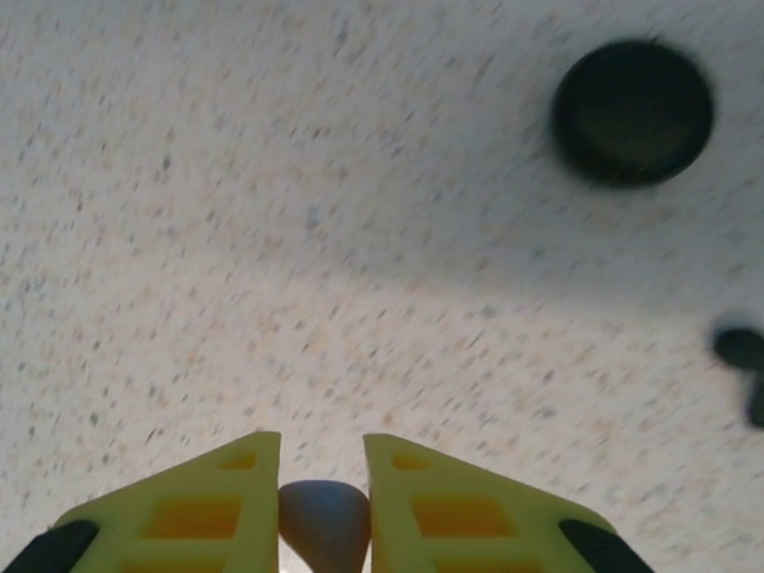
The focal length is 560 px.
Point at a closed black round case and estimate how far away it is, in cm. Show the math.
Position in the image: (633, 109)
Endpoints: (632, 39), (632, 186)
Size in the image = 186 - 39 = 147 px
True size ≈ 4.8 cm
Distance = focal length × true size / size in the image = 560 × 4.8 / 147 = 18.3 cm
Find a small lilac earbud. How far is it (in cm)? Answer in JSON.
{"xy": [324, 517], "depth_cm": 9.0}
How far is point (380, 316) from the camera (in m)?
0.20
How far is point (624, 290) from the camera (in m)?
0.19
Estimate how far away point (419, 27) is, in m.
0.21
